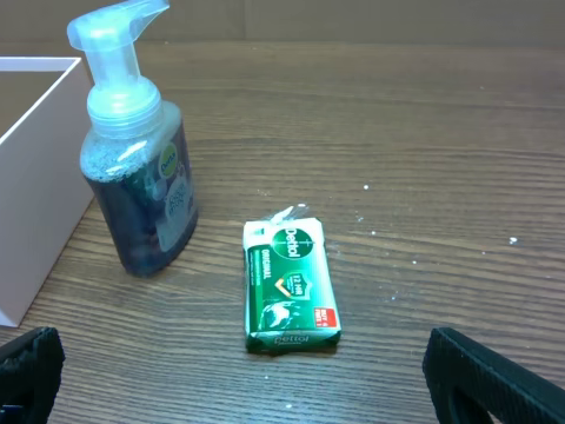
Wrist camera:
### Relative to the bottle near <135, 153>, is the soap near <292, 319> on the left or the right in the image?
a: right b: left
a: right

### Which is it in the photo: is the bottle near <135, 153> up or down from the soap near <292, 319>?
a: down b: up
b: up

